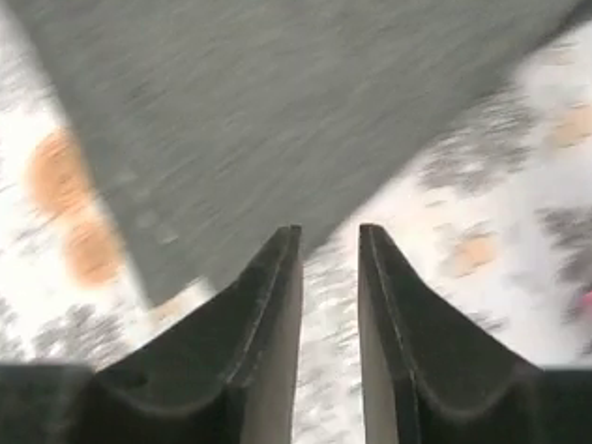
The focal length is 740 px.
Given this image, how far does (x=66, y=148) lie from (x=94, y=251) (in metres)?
0.05

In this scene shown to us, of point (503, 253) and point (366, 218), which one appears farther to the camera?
point (366, 218)

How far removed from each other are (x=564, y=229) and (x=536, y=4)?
0.08 m

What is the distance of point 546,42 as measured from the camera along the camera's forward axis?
0.858ft

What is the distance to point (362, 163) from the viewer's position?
28.7 centimetres

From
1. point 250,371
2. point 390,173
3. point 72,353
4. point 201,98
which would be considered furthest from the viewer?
point 72,353

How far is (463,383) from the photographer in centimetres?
7.4

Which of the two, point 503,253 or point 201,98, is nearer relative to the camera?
point 503,253

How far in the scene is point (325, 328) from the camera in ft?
0.96

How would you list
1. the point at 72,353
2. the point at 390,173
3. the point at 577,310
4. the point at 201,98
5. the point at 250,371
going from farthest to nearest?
the point at 72,353
the point at 201,98
the point at 390,173
the point at 577,310
the point at 250,371

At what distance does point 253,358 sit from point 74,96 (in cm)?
28.3

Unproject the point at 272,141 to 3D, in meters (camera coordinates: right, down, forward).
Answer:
(-0.009, -0.033, 0.298)

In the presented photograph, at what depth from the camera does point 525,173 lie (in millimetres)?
263

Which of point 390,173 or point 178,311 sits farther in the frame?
point 178,311

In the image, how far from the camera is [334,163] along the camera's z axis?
291 mm

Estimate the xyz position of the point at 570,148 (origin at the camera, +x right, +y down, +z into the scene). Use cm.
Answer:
(9.8, -2.6, 25.7)

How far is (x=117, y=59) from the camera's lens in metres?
0.33

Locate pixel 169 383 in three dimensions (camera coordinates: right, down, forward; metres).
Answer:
(-0.012, 0.016, 0.075)

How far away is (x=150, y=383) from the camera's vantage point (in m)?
0.07

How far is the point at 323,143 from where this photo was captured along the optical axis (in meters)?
0.29

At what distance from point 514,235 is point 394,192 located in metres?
0.05

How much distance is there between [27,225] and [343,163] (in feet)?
0.52

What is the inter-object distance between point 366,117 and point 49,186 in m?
0.16
